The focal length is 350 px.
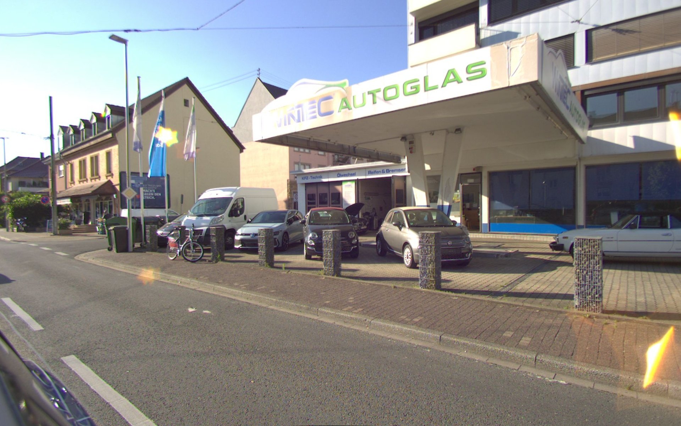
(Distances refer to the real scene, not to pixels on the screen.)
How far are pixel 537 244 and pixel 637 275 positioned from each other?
645 centimetres

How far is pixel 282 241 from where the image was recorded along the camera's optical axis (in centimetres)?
1228

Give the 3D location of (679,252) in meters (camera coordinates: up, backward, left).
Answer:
(-0.86, -7.77, -7.56)

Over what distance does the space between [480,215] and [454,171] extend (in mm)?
9393

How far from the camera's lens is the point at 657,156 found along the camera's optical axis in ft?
41.6

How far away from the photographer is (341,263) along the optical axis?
307 inches

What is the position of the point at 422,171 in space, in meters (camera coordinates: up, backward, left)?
(1.37, -12.23, -3.03)

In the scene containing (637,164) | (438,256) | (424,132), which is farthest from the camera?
(637,164)

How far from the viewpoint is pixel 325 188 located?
23.8m

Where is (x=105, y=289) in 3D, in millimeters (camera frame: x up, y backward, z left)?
(-1603, -7525, 4876)

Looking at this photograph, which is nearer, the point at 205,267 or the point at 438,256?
the point at 438,256

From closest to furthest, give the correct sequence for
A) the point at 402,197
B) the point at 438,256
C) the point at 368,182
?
the point at 438,256
the point at 402,197
the point at 368,182

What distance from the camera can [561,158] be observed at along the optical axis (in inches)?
555

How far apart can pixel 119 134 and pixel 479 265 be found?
28338 mm

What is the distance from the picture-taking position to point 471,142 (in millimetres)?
14128

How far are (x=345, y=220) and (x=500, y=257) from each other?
4.63 m

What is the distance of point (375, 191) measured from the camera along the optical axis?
24402 millimetres

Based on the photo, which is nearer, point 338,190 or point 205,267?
point 205,267

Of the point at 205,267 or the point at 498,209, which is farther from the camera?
the point at 498,209

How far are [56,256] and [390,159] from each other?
15.1 m

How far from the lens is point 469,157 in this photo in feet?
53.1

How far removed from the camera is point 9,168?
60.4 meters

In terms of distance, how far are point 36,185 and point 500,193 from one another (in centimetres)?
6962
